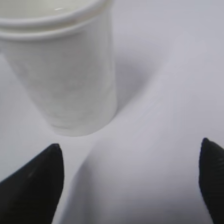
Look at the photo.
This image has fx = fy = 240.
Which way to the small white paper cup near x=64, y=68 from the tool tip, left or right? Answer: left
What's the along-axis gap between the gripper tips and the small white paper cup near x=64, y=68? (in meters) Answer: 0.012
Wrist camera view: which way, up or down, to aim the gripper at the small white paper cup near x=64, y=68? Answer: up
